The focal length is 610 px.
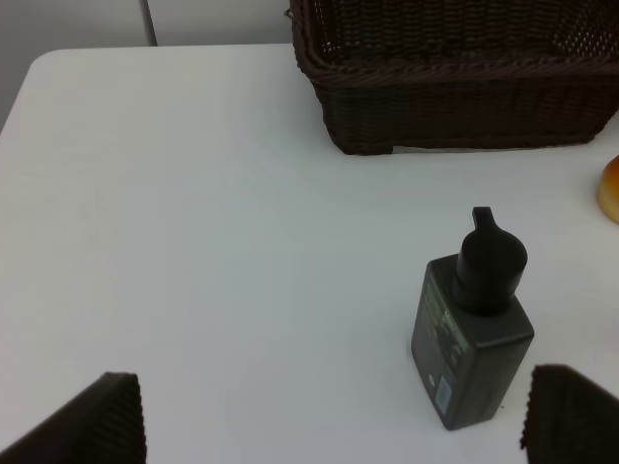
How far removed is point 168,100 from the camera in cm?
60.3

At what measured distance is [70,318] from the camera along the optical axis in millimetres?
444

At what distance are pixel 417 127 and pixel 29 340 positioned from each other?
341mm

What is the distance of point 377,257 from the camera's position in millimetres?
476

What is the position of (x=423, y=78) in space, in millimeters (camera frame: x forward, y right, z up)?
(463, 86, 115)

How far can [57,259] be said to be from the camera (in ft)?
1.569

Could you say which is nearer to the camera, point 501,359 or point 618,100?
point 501,359

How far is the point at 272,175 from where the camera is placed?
53.5 cm

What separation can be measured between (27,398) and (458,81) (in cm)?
37.7

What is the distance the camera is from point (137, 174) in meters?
0.538

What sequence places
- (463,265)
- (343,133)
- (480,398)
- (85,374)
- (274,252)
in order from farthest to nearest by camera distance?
1. (343,133)
2. (274,252)
3. (85,374)
4. (480,398)
5. (463,265)

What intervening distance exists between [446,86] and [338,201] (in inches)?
4.89

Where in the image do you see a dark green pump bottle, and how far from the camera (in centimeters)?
[471,327], 32.1 centimeters

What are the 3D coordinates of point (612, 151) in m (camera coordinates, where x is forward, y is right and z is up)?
(0.549, 0.268, 0.071)

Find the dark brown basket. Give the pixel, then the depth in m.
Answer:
(463,104), 0.499 m

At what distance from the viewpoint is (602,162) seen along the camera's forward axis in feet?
1.775

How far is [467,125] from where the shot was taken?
1.710ft

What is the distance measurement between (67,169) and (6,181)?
1.97 inches

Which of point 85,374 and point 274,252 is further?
point 274,252
